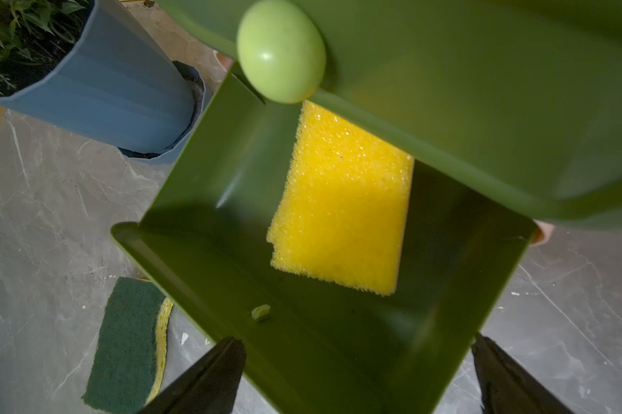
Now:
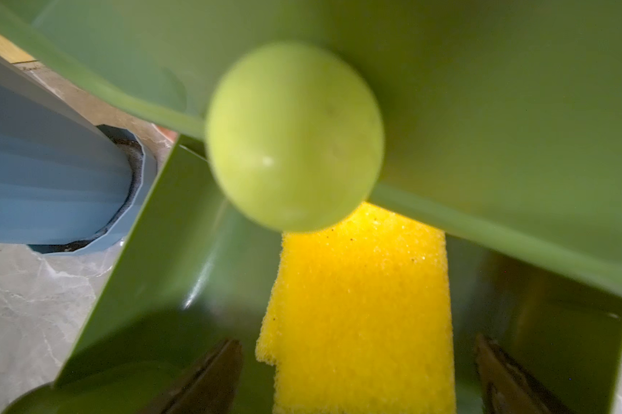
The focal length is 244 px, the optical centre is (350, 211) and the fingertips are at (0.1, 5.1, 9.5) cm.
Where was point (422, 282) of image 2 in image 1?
[386, 193]
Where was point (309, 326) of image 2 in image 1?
[304, 212]
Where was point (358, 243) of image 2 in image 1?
[346, 161]
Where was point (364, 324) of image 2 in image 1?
[339, 216]
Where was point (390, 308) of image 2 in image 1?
[359, 208]
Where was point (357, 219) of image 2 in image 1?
[348, 143]
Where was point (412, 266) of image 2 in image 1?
[381, 182]
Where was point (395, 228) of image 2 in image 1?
[374, 153]
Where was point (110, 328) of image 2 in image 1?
[174, 200]
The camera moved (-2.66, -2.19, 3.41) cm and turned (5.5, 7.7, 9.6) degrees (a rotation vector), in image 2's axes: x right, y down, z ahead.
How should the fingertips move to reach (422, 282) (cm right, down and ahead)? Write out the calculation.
In image 1: (386, 193)
Lens distortion: small
With the camera's turn undone = (386, 193) rotated by (-5.5, -7.7, -9.6) degrees = (352, 213)
Disparity in x = 352 − 422 = -70 px
Pixels from centre = 352 − 350 = 2 px
Depth = (focal length × move right − pixels from centre × move ahead) / disparity = (244 × (-2.66) − 2 × 3.41) / (-70) = (-649.04 − 6.82) / (-70) = -655.86 / (-70) = 9.4 cm
Right of the camera ≈ 2.8 cm
Down from the camera ≈ 2.5 cm
From the fingertips = (right, down, depth) − fingertips = (2.8, 2.5, 9.4) − (0.1, 5.1, 9.5) = (2.7, -2.6, -0.1) cm
Is that point where the fingertips would close? no
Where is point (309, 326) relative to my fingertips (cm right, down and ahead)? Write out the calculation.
In image 1: (304, 212)
Lens distortion: small, but non-square pixels can throw off triangulation
Depth ≈ 9.6 cm
Right of the camera ≈ -1.7 cm
Down from the camera ≈ 4.2 cm
From the fingertips = (right, down, depth) − fingertips = (-1.7, 4.2, 9.6) − (0.1, 5.1, 9.5) = (-1.8, -0.9, 0.1) cm
Is that point where the fingertips would close? yes
